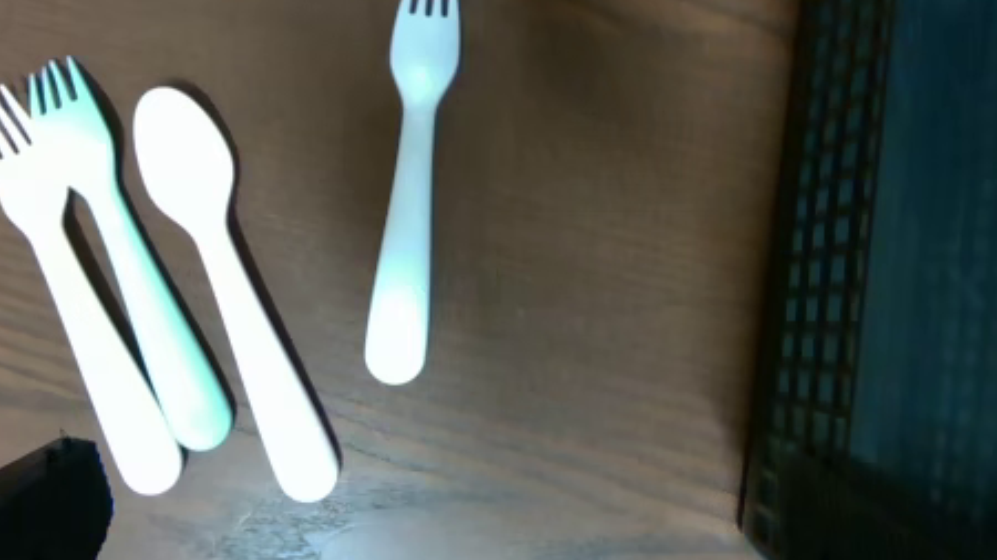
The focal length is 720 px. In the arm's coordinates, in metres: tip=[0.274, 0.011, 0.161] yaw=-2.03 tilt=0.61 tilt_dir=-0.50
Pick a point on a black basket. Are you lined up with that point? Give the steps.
Black basket: pixel (949, 346)
Where the gripper would land if lowered straight down: (413, 386)
Error right in the image ≈ 0.200 m
Error up in the image ≈ 0.017 m
Image right, in the arm's axes = (cos(yaw), sin(yaw)) = (cos(-2.03), sin(-2.03)) = (-0.443, -0.896)
Image up, in the arm's axes = (-sin(yaw), cos(yaw)) = (0.896, -0.443)
Move = error right · image right + error up · image up = 0.200 · (-0.443, -0.896) + 0.017 · (0.896, -0.443) = (-0.073, -0.187) m
Target = tip + move = (0.274, 0.011) + (-0.073, -0.187) = (0.201, -0.176) m
Length of the move = √((-0.073)² + (-0.187)²) = 0.201 m
Lined up (within 0.02 m)? 0.201 ≥ 0.02, so no
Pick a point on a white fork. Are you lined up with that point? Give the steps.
White fork: pixel (428, 16)
Where the gripper would land if lowered straight down: (413, 386)
Error right in the image ≈ 0.003 m
Error up in the image ≈ 0.140 m
Image right, in the arm's axes = (cos(yaw), sin(yaw)) = (cos(-2.03), sin(-2.03)) = (-0.443, -0.896)
Image up, in the arm's axes = (-sin(yaw), cos(yaw)) = (0.896, -0.443)
Move = error right · image right + error up · image up = 0.003 · (-0.443, -0.896) + 0.140 · (0.896, -0.443) = (0.124, -0.065) m
Target = tip + move = (0.274, 0.011) + (0.124, -0.065) = (0.398, -0.054) m
Length of the move = √(0.124² + (-0.065)²) = 0.140 m
Lined up (within 0.02 m)? 0.140 ≥ 0.02, so no
